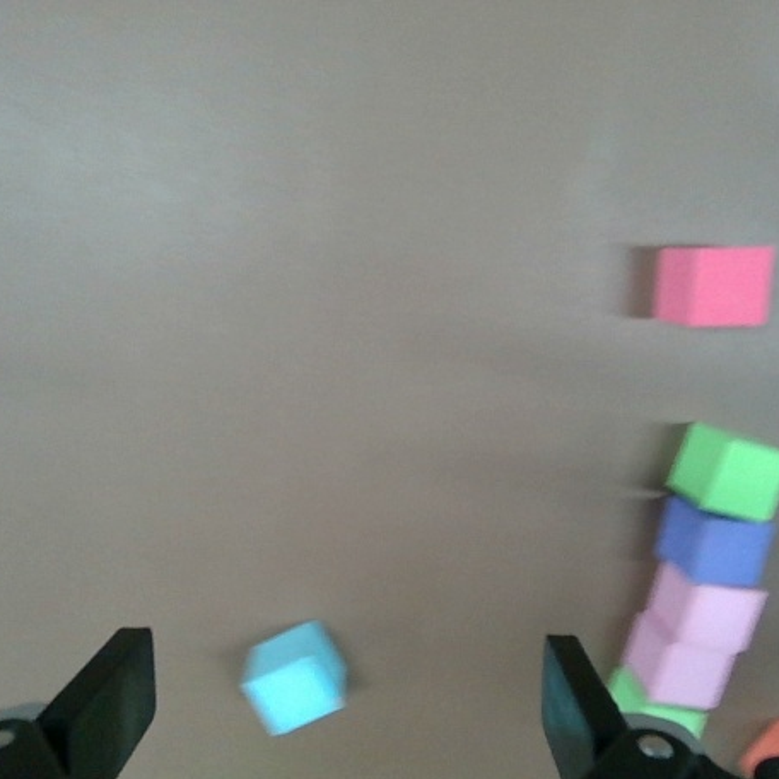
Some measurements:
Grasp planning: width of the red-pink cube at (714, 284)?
Approximately 6.1 cm.
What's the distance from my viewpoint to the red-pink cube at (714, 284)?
It's roughly 50.3 cm from the lens.
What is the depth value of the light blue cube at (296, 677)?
Estimated at 55.7 cm.
